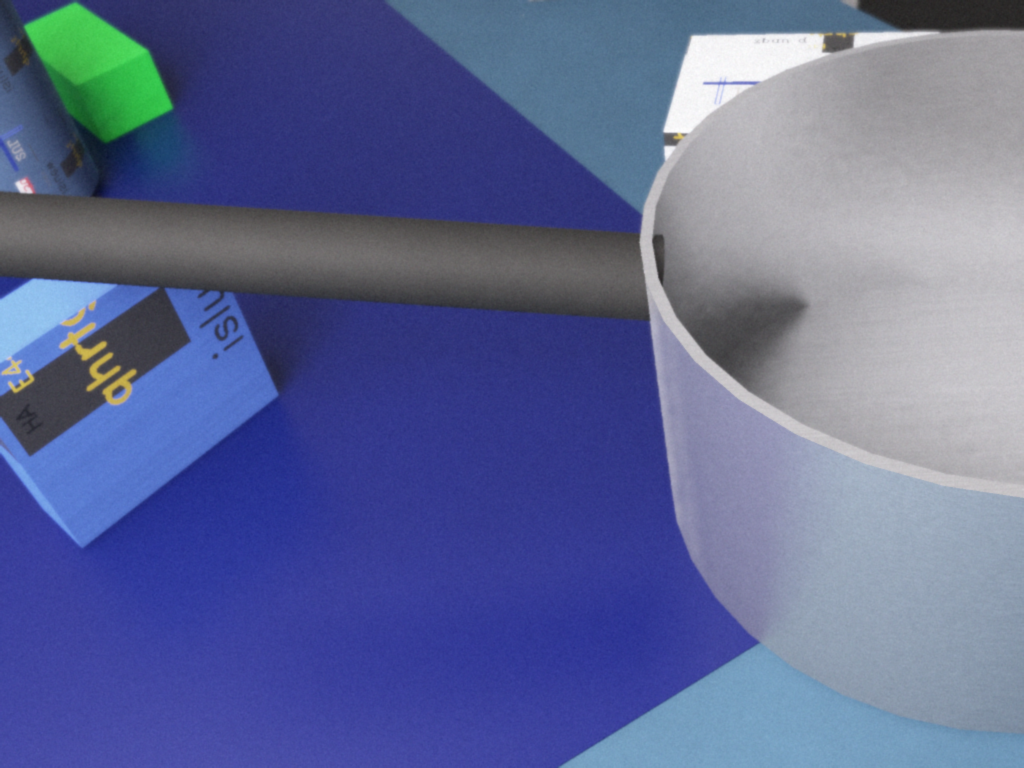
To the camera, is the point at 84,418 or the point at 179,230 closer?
the point at 179,230

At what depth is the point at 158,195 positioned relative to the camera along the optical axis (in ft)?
1.630

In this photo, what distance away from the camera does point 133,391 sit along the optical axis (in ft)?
1.122

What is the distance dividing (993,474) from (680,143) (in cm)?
13.2

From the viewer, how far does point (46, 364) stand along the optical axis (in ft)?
1.036

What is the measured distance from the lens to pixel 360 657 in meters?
0.309

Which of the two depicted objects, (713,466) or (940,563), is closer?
(940,563)

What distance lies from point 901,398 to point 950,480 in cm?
14.0

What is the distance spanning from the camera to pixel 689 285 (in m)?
0.320

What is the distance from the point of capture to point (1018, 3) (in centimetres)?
136.1

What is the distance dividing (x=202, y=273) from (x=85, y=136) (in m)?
0.323

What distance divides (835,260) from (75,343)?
0.243 meters

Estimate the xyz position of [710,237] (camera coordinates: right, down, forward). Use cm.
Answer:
(5.9, -4.4, 32.2)

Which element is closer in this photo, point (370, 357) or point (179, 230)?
point (179, 230)

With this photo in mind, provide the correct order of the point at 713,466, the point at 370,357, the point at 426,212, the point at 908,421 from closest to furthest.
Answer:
the point at 713,466 → the point at 908,421 → the point at 370,357 → the point at 426,212

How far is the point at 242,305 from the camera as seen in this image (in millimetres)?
430

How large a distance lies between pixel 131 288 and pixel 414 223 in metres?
0.106

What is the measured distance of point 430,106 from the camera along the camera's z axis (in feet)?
1.685

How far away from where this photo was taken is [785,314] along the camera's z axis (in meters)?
0.371

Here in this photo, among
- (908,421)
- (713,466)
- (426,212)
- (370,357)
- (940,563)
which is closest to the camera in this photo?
(940,563)

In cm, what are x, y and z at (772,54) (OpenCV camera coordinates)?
(9.2, -11.7, 38.5)

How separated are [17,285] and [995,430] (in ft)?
1.269

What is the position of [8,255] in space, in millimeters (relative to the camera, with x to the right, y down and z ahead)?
(-126, -32, 271)
